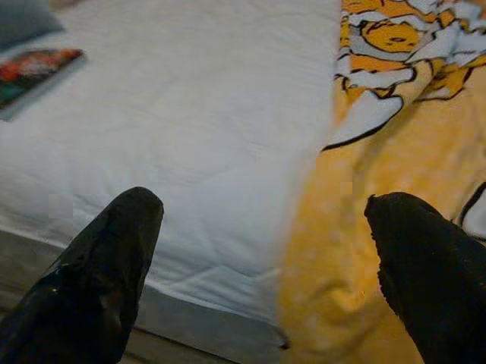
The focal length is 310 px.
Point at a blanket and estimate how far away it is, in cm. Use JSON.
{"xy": [402, 152], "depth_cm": 31.6}
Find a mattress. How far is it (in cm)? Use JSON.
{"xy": [198, 114], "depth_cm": 42.2}
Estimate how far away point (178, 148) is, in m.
0.378
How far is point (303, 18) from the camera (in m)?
0.654
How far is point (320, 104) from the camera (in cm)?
41.5
